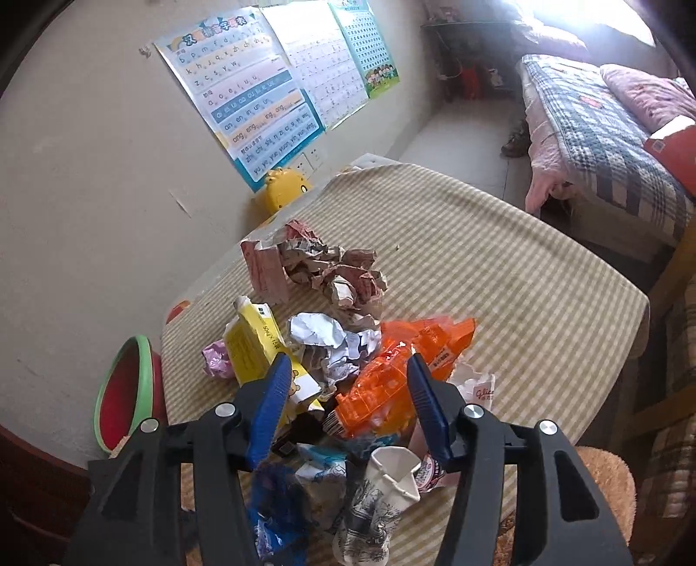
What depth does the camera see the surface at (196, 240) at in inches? 24.6 inches
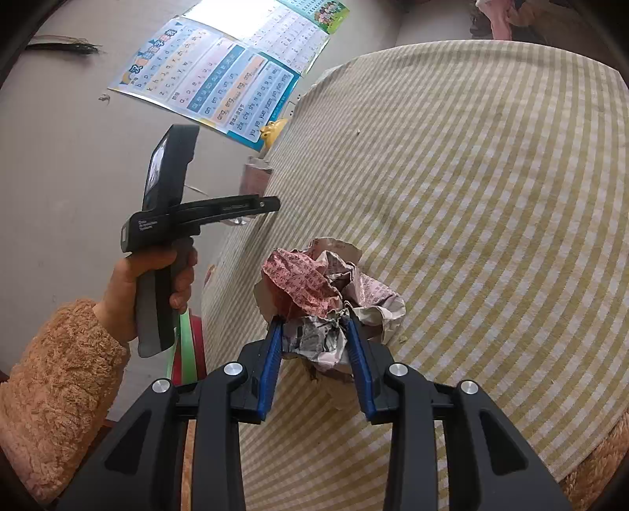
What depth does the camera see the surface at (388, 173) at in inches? 6.4 inches
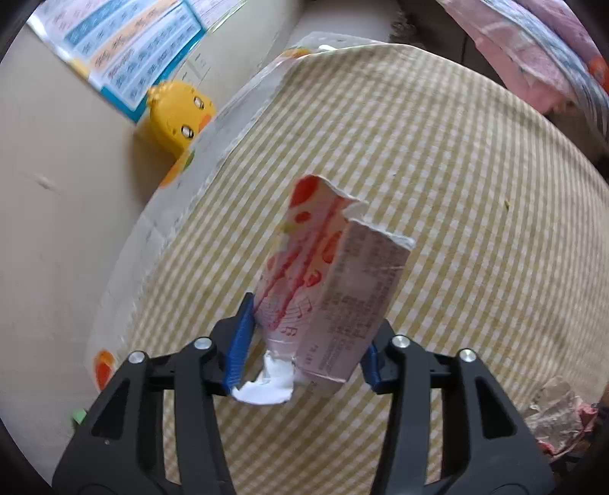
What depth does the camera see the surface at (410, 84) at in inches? 6.3 inches
